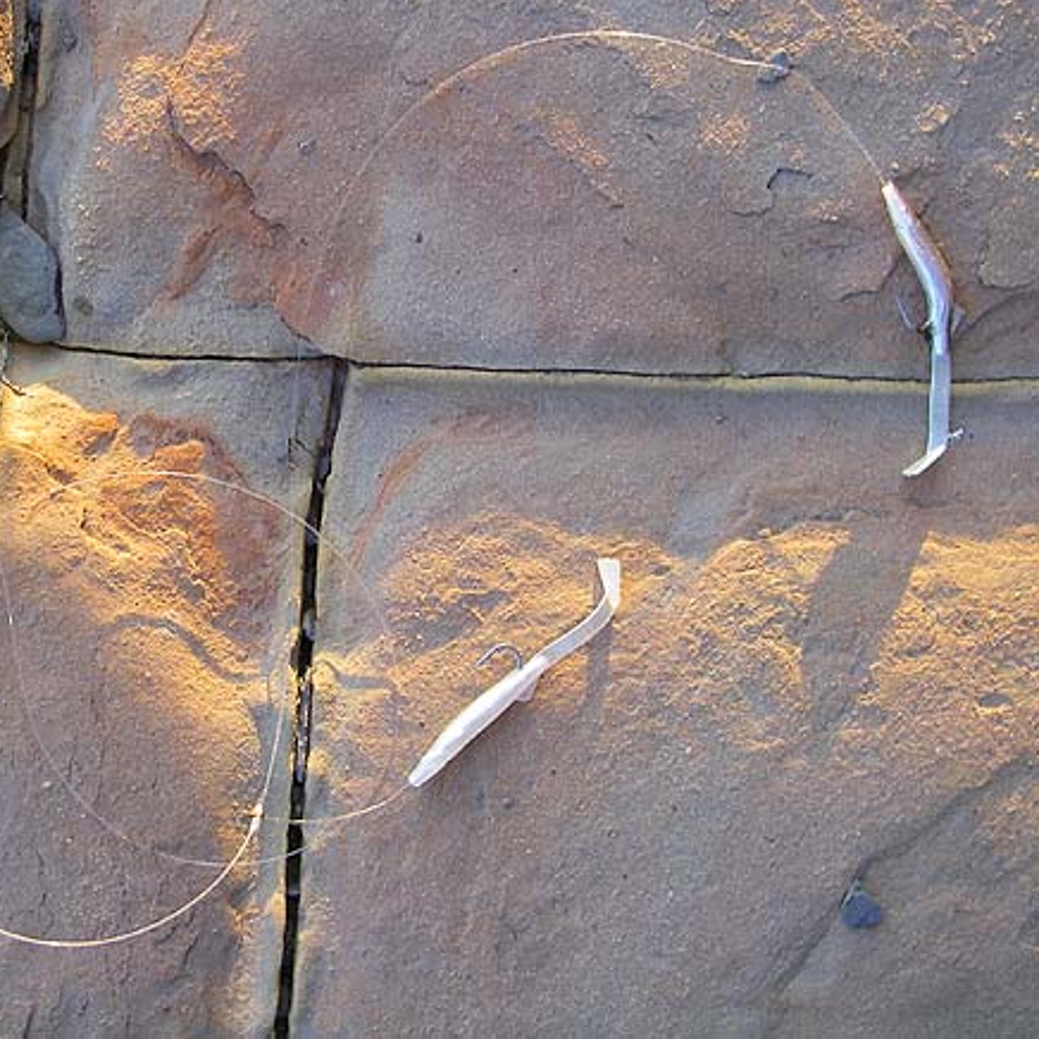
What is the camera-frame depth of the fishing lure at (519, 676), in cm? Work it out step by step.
Edges: (621, 566), (417, 788)
True size across the line of sight ≈ 7.6 cm
Size in pixels = √((621 − 417)² + (788 − 566)²) = 301 px
Focal length ≈ 1830 px
Depth = focal length × true size / size in pixels = 1830 × 7.6 / 301 = 46.2 cm
